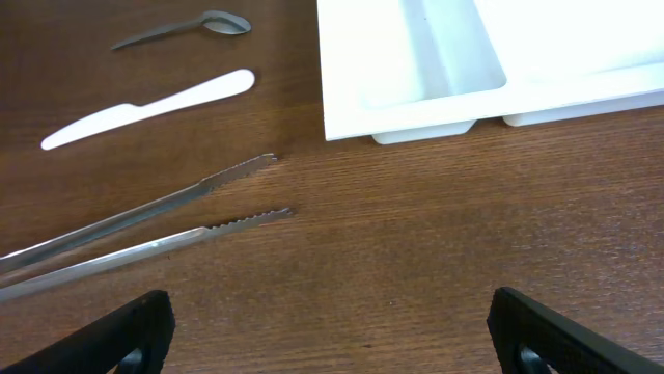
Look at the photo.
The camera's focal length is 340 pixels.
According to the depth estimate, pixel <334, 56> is 18 cm from the camera.
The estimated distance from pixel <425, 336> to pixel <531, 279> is 6 cm.
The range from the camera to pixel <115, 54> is 30 cm.
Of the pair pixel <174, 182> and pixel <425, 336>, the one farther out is pixel <174, 182>.
